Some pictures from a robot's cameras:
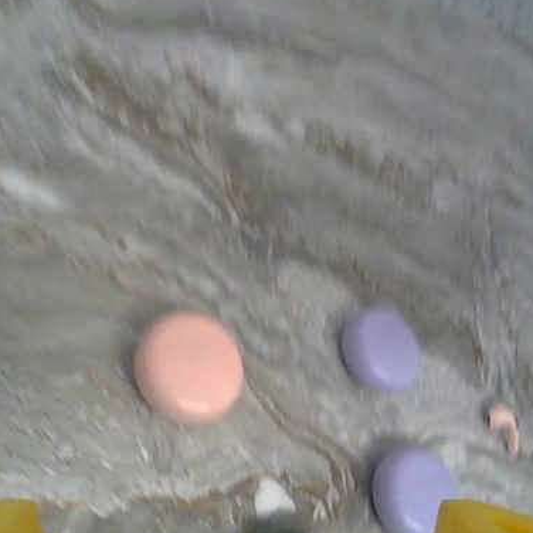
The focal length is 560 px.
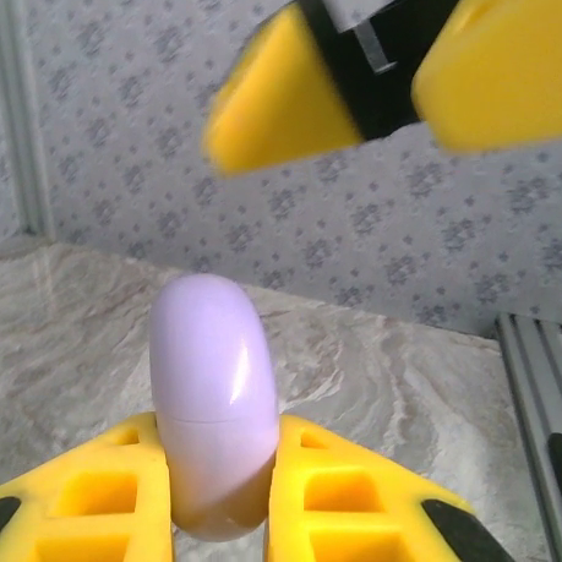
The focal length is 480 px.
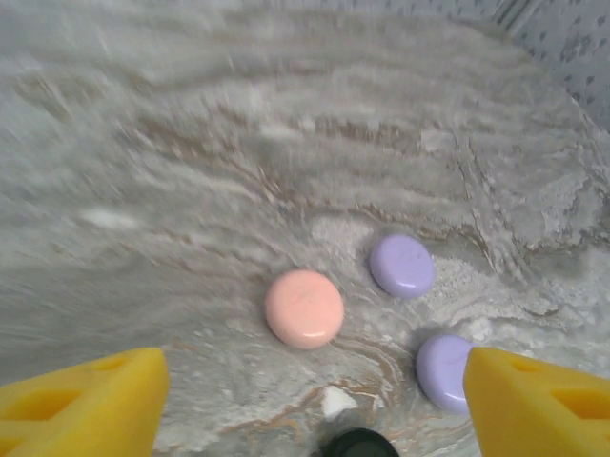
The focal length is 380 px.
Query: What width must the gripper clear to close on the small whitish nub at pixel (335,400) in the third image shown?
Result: About 0.7 inches.
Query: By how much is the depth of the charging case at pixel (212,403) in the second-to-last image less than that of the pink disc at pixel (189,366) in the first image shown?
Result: 6.5 inches.
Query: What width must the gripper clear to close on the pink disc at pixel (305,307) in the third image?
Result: About 1.9 inches.
